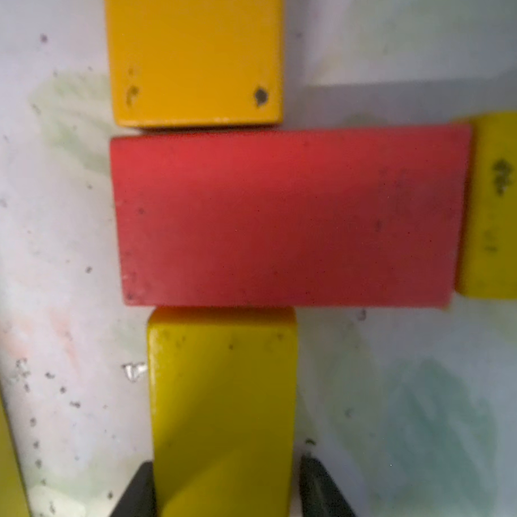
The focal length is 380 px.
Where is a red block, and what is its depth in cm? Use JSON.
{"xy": [287, 216], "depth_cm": 6.6}
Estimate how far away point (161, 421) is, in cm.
7.7
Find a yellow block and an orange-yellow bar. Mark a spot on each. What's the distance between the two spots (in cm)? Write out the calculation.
Yellow block: pixel (221, 406), depth ≈ 7.5 cm
Orange-yellow bar: pixel (193, 13), depth ≈ 6.0 cm
Offset across the image ≈ 6.3 cm
Depth offset = 7.5 - 6.0 = 1.5 cm
Distance = √(offset across the image² + depth offset²) = √(6.3² + 1.5²) = 6.5 cm
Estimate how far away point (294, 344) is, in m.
0.071
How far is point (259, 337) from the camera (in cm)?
7.1
